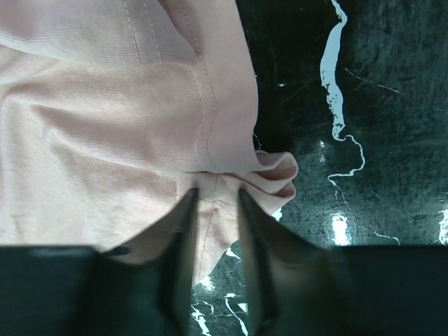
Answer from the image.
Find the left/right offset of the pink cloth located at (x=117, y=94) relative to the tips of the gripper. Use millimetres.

Roughly 44 millimetres to the left.

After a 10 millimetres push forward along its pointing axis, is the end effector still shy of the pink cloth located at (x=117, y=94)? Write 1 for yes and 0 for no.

1

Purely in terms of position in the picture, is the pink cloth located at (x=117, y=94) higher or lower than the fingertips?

In the picture, the pink cloth located at (x=117, y=94) appears higher than the fingertips.

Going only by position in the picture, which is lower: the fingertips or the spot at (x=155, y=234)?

In the picture, the spot at (x=155, y=234) appears lower than the fingertips.

